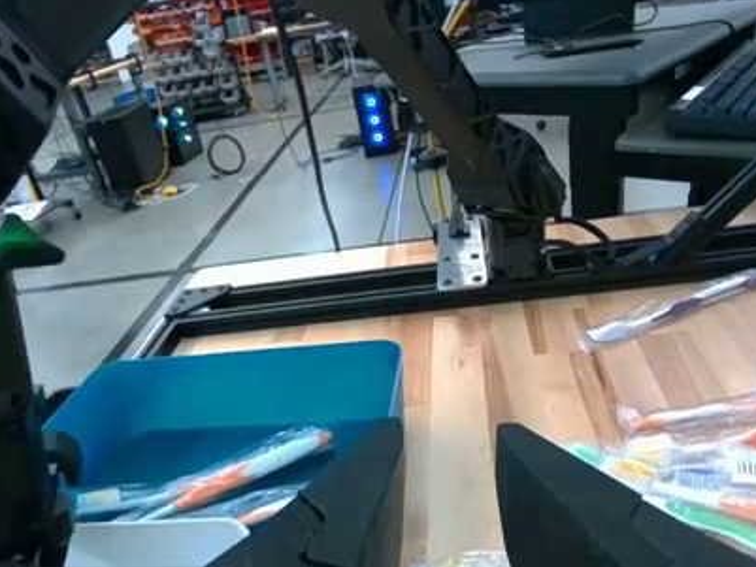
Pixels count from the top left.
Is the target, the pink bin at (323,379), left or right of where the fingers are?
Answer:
left
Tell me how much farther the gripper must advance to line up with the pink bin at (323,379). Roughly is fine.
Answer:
~13in
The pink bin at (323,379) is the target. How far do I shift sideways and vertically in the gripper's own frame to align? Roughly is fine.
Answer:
left 3in; down 5in
